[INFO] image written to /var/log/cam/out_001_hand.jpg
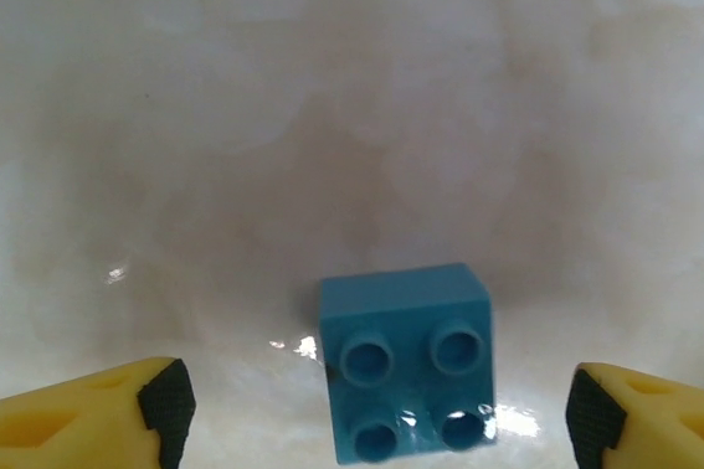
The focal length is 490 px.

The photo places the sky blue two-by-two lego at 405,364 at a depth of nine centimetres.
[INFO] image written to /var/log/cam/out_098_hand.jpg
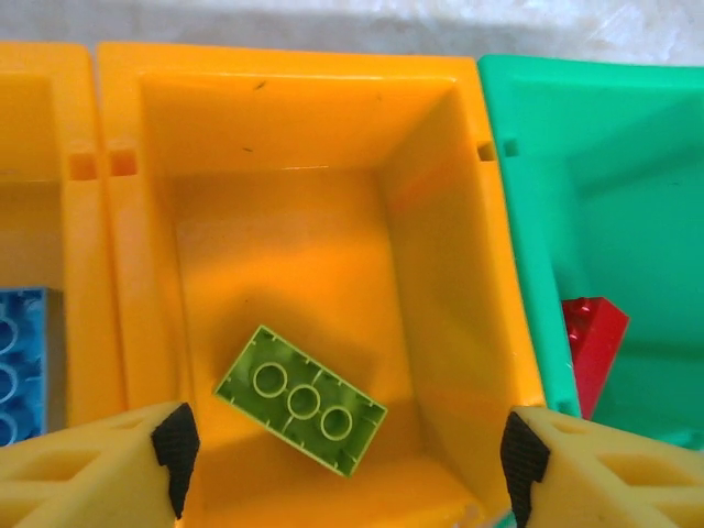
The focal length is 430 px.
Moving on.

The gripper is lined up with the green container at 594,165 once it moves fourteen centimetres right and two centimetres up.
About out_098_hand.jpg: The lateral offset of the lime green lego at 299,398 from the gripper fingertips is two centimetres left.
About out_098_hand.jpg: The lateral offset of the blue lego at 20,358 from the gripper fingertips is eleven centimetres left.
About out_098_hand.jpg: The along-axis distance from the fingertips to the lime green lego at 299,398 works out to six centimetres.
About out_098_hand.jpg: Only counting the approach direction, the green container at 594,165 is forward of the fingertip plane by seventeen centimetres.
